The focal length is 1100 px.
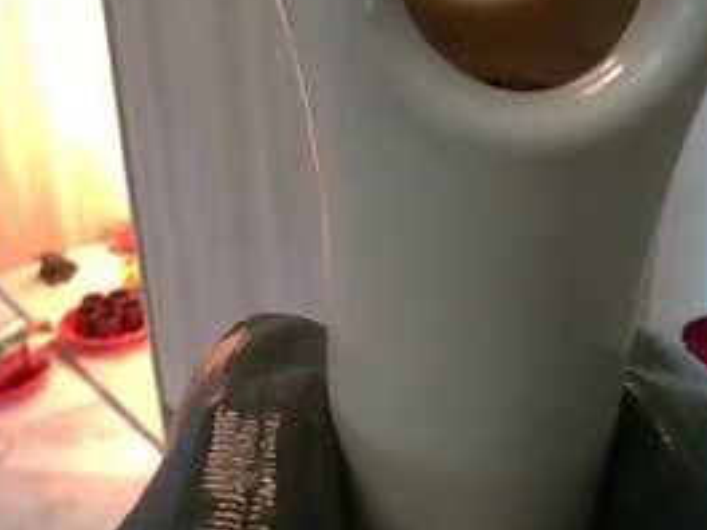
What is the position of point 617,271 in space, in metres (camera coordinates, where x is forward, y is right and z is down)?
(0.066, 0.016, 0.000)

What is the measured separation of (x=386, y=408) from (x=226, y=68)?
871 millimetres

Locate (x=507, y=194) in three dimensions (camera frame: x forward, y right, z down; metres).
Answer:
(0.061, 0.009, -0.004)

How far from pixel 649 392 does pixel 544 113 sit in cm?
2.6

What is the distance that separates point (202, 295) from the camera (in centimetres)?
110.3

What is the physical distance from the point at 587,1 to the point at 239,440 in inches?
1.40

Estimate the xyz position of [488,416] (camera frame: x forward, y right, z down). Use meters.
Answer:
(0.068, 0.009, 0.010)

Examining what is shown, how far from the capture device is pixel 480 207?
0.062 m

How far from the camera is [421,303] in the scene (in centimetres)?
6.5

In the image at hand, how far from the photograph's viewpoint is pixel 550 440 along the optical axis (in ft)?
0.232

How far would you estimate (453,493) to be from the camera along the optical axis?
0.072 metres

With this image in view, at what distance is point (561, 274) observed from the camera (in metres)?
0.064

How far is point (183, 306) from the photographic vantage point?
3.771 ft

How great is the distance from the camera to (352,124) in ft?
0.207

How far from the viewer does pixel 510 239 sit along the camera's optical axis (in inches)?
2.44

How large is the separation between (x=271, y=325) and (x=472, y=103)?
0.031 metres
